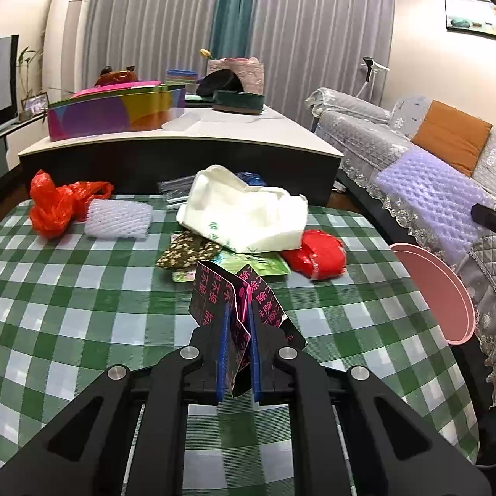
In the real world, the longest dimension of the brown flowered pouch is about 57 mm.
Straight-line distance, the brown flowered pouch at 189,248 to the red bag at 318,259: 137 mm.
